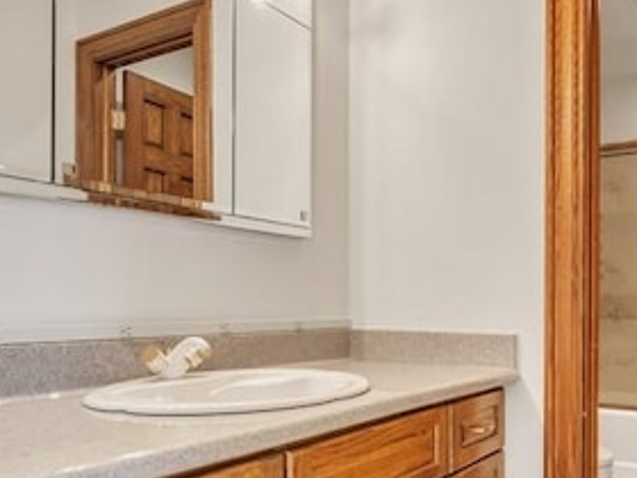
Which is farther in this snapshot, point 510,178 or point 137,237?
point 510,178

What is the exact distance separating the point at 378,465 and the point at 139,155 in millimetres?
883

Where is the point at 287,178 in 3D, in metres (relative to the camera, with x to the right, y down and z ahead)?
(-0.09, -0.17, 2.04)

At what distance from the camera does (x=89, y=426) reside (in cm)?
96

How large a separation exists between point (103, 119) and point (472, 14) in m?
1.18

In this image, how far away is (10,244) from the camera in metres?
1.32

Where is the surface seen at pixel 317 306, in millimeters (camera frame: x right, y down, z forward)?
(-1, 220, 2113)

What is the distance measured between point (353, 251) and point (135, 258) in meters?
0.90

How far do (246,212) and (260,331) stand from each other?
33cm

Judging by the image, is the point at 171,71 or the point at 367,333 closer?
the point at 171,71

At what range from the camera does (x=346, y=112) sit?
2341 millimetres

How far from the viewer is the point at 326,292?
7.09ft

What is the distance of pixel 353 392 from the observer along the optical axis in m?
1.30

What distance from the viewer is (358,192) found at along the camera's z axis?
230 centimetres

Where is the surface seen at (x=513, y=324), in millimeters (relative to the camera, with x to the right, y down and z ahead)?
(570, 255, 1930)

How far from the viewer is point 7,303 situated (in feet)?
4.24

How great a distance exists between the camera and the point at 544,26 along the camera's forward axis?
197cm

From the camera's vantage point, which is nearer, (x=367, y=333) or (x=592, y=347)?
(x=592, y=347)

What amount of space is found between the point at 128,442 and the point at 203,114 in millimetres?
1102

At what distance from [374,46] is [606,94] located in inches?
98.0

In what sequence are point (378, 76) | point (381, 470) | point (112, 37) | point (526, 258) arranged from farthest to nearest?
point (378, 76) > point (526, 258) > point (112, 37) > point (381, 470)

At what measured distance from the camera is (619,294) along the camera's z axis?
4.11 m

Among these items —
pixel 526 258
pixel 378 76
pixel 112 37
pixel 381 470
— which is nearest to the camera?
pixel 381 470
